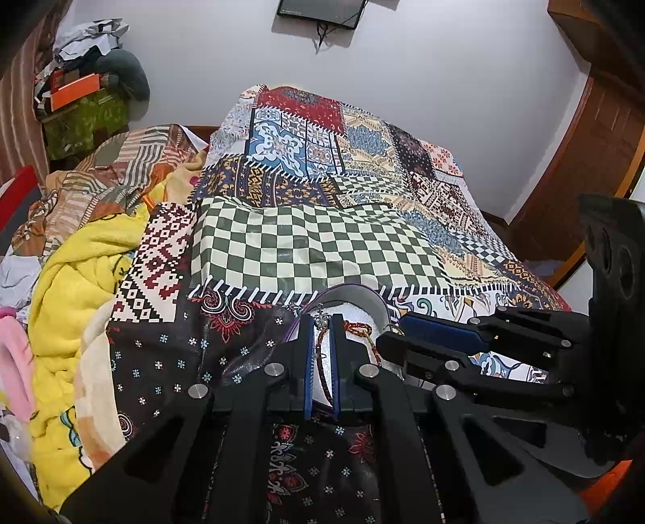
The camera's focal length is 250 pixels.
Quick one: the spot at pixel (362,446) nearer the lens than the striped cloth at (122,168)? yes
Quick one: the spot at pixel (186,182) nearer the lens than the spot at pixel (125,310)? no
Quick one: the small silver charm at (322,320) nearer the lens than the spot at pixel (324,153)? yes
